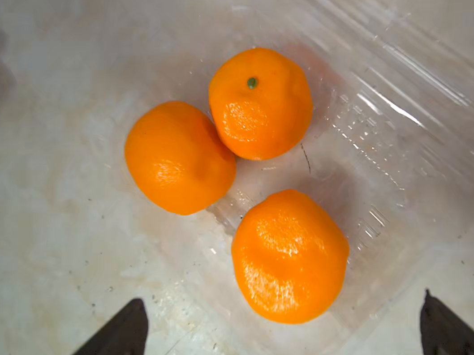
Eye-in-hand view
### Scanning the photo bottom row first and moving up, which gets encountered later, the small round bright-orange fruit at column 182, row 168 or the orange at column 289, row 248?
The small round bright-orange fruit.

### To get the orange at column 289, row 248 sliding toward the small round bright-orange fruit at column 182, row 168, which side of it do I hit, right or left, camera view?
Right.

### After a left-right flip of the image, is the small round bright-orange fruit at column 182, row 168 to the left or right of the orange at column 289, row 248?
Right.

